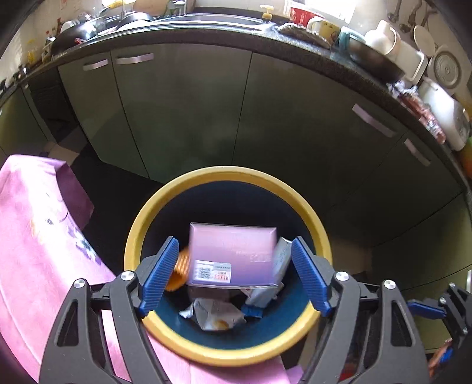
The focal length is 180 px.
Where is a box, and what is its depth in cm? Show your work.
Location: (232, 253)
Opposite edges: (189, 254), (272, 258)
Span in the image = √((272 - 189)² + (258 - 254)²) = 83 px
Real span ≈ 8.0 cm
Depth = focal length × real span / span in the image = 180 × 8.0 / 83 = 17.3 cm
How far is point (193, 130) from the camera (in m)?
0.517
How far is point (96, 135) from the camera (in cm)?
67.7
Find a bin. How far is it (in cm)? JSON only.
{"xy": [227, 174], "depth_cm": 23.3}
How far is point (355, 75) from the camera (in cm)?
24.0
